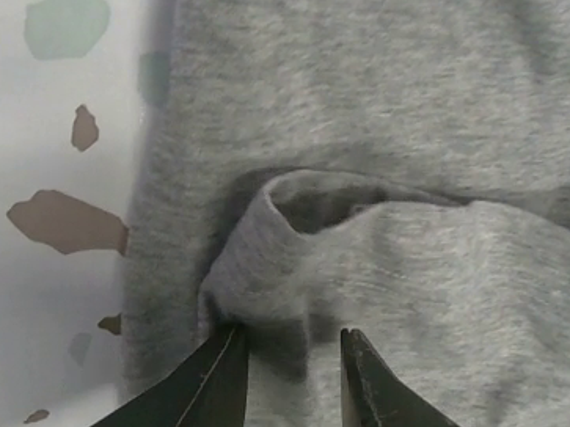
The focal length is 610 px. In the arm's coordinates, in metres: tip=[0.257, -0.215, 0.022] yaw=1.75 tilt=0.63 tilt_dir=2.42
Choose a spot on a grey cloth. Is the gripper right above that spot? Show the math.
Grey cloth: at (415, 145)
Spot straight below the gripper: (290, 337)
Error right in the image ~ 0.037 m
Error up in the image ~ 0.041 m
Image right, in the arm's axes = (cos(yaw), sin(yaw)) = (cos(1.75), sin(1.75)) = (-0.178, 0.984)
Image up, in the arm's axes = (-sin(yaw), cos(yaw)) = (-0.984, -0.178)
Move = error right * image right + error up * image up = 0.037 * (-0.178, 0.984) + 0.041 * (-0.984, -0.178) = (-0.047, 0.029) m
New position = tip + move = (0.257, -0.215) + (-0.047, 0.029) = (0.210, -0.186) m
Length of the move = sqrt((-0.047)**2 + 0.029**2) = 0.055 m
Lined up (within 0.02 m)? 0.055 >= 0.02, so no
